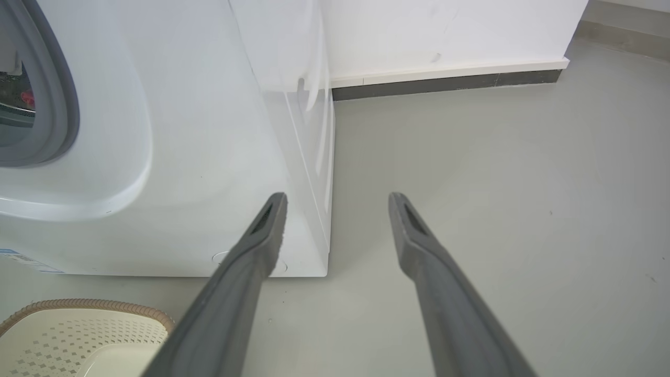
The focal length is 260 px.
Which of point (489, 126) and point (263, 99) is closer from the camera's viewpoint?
point (263, 99)

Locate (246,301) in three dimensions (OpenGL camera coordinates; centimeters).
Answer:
(-2.3, -3.1, -6.9)

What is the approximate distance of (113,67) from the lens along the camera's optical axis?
182 millimetres

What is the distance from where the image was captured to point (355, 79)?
0.78 metres

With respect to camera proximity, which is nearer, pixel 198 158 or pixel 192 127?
pixel 192 127

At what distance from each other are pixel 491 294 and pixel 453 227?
0.13 m

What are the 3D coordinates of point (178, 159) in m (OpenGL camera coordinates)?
(-0.135, 0.022, -0.226)

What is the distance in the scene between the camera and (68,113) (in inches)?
8.44

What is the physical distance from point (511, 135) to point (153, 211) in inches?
29.77

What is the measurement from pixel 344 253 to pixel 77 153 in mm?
405

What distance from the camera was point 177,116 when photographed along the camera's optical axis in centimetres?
19.1

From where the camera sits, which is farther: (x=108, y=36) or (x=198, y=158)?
(x=198, y=158)

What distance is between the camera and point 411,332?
15.56 inches

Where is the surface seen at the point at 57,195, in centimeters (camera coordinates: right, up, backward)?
(-34.1, -1.3, -30.7)

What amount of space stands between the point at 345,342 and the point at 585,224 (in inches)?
19.38

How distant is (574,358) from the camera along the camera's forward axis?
0.34 m

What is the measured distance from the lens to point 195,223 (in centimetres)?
30.7

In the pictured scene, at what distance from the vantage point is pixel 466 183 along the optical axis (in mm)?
566

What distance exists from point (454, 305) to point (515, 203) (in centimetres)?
56.6

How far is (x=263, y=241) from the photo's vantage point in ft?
0.27

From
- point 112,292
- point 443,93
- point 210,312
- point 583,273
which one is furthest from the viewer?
point 443,93

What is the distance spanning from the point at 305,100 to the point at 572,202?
560 millimetres

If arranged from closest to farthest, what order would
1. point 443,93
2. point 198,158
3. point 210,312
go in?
point 210,312 < point 198,158 < point 443,93
